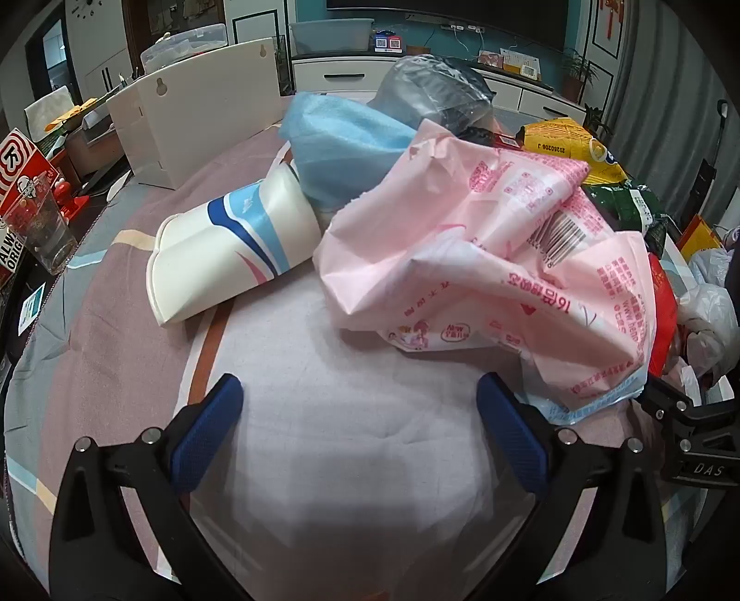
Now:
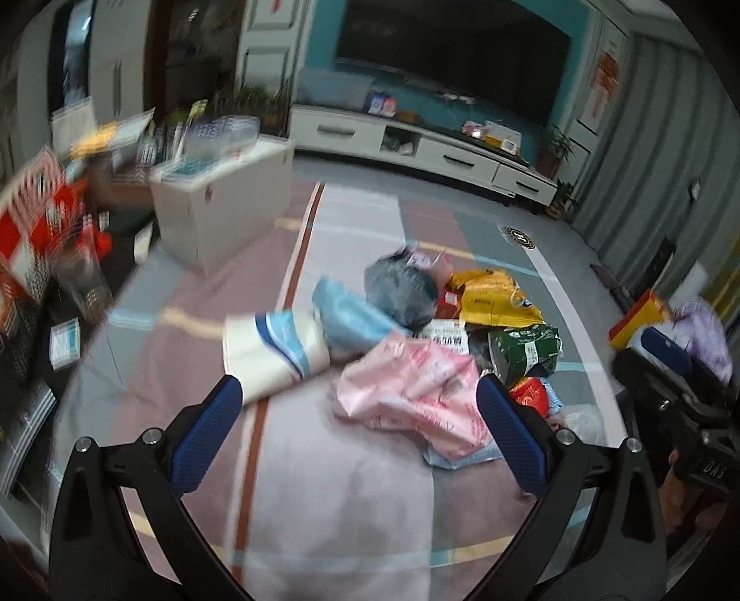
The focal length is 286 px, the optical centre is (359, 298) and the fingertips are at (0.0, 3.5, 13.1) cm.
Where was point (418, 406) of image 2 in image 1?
[509, 264]
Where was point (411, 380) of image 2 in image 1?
[480, 219]
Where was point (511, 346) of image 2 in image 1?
[617, 194]
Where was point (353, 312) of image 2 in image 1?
[341, 118]
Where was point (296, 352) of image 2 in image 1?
[255, 222]
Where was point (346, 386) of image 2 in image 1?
[338, 256]
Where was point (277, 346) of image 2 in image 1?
[231, 224]
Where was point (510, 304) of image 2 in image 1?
[590, 154]
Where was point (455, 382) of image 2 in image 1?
[564, 227]
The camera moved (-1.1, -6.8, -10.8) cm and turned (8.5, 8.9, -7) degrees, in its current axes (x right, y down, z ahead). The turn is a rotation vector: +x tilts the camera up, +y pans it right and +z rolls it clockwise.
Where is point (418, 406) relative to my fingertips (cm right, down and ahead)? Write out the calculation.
In image 1: (509, 264)
Lens distortion: too large to triangulate
Estimated depth ~ 18.6 cm
Right of the camera ~ 4.1 cm
Down from the camera ~ 7.5 cm
Offset = (right, down, depth) - fingertips = (4.1, 7.5, 18.6) - (0.0, 3.5, 13.1) = (4.1, 4.0, 5.5) cm
Would the fingertips close on that exact spot? no
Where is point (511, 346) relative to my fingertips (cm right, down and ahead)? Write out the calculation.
In image 1: (617, 194)
Lens distortion: too large to triangulate
Estimated depth ~ 23.7 cm
Right of the camera ~ 14.2 cm
Down from the camera ~ 4.5 cm
Offset = (right, down, depth) - fingertips = (14.2, 4.5, 23.7) - (0.0, 3.5, 13.1) = (14.2, 1.0, 10.6) cm
Would the fingertips close on that exact spot? no
